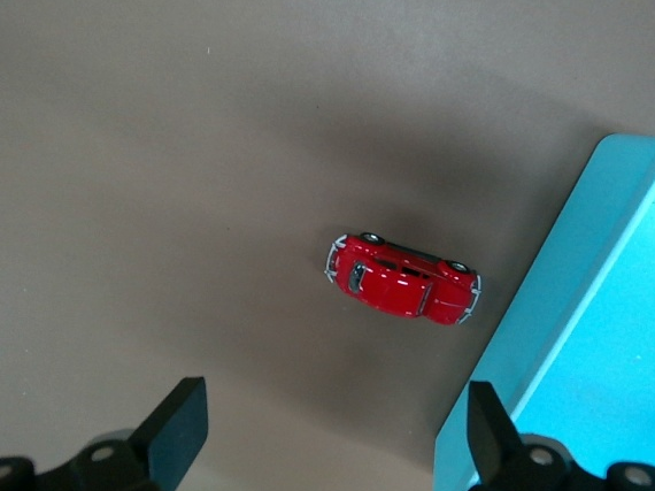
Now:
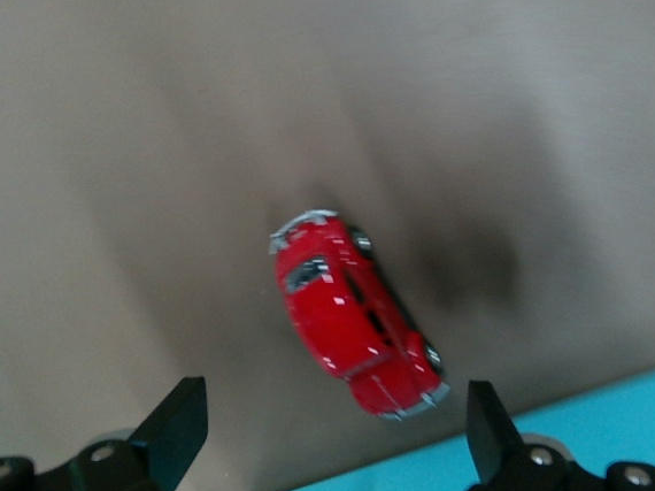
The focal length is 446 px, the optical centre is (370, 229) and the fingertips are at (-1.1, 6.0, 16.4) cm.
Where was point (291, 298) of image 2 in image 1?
[361, 296]
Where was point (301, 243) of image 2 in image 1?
[342, 264]
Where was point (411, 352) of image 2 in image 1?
[445, 273]
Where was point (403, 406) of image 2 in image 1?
[466, 304]
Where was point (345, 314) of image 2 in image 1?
[393, 280]
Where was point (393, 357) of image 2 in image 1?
[435, 281]
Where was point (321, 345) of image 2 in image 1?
[396, 307]
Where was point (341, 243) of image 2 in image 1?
[361, 247]
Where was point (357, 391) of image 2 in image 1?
[434, 316]
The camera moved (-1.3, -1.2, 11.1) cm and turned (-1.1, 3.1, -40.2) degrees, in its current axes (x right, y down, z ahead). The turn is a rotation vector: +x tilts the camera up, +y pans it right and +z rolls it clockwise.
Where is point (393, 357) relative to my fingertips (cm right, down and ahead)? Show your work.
Same point in image 1: (435, 281)
Lens distortion: small
Corrected for the turn = (435, 281) rotated by (1.1, -3.1, 40.2) degrees = (367, 294)
Disparity in y = 294 - 357 = -63 px
Pixels from centre = 294 - 229 = 65 px
Depth = (focal length × move down - pixels from centre × move ahead) / disparity = (446 × (-1.2) - 65 × 11.1) / (-63) = (-535.2 - 721.5) / (-63) = -1256.7 / (-63) = 19.9 cm
Right of the camera = (x - centre x) × depth / focal length = (393 - 370) × 19.9 / 446 = 1.0 cm
Down from the camera = (y - centre y) × depth / focal length = (357 - 229) × 19.9 / 446 = 5.7 cm
From the fingertips = (right, down, depth) - fingertips = (1.0, 5.7, 19.9) - (-1.1, 6.0, 16.4) = (2.1, -0.3, 3.5) cm
Between the fingers? no
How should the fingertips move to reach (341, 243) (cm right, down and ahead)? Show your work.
Same point in image 1: (361, 247)
Lens distortion: small
Corrected for the turn = (361, 247) rotated by (1.1, -3.1, 40.2) degrees = (332, 221)
Disparity in y = 221 - 243 = -22 px
Pixels from centre = 221 - 229 = -8 px
Depth = (focal length × move down - pixels from centre × move ahead) / disparity = (446 × (-1.2) - (-8) × 11.1) / (-22) = (-535.2 - (-88.8)) / (-22) = -446.4 / (-22) = 20.3 cm
Right of the camera = (x - centre x) × depth / focal length = (341 - 370) × 20.3 / 446 = -1.3 cm
Down from the camera = (y - centre y) × depth / focal length = (243 - 229) × 20.3 / 446 = 0.6 cm
From the fingertips = (right, down, depth) - fingertips = (-1.3, 0.6, 20.3) - (-1.1, 6.0, 16.4) = (-0.2, -5.4, 3.9) cm
Between the fingers? no
